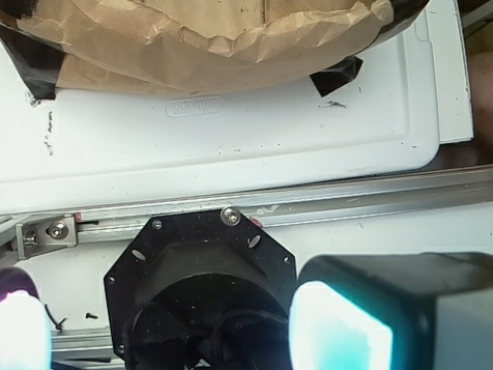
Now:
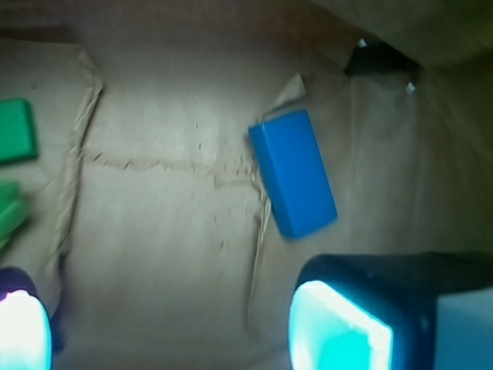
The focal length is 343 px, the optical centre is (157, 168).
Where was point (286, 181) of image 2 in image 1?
out of view
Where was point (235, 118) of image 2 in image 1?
out of view
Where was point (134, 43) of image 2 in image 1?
out of view
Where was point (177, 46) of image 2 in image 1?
out of view
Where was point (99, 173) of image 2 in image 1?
out of view
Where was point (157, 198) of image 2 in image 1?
out of view
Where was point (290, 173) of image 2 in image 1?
out of view
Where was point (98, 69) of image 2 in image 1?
out of view
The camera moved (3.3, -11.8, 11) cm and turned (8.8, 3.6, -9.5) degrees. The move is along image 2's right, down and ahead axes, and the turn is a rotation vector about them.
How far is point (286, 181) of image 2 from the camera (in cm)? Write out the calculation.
Match in image 1: out of view, so can't triangulate
Depth by eye ≈ 17.3 cm
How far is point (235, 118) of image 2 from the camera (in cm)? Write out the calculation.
Match in image 1: out of view, so can't triangulate
Depth by eye ≈ 19.2 cm
